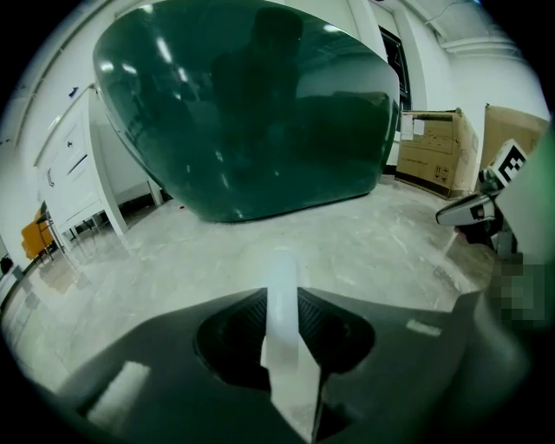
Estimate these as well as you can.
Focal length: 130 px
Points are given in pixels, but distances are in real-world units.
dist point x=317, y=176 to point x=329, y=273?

Somewhere around 24.5 cm.

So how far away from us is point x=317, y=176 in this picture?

It's roughly 32.9 cm from the lens.

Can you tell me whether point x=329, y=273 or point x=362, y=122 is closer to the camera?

It looks like point x=329, y=273 is nearer.

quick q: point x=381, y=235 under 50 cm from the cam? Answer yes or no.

yes

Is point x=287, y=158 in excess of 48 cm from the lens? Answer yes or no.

no

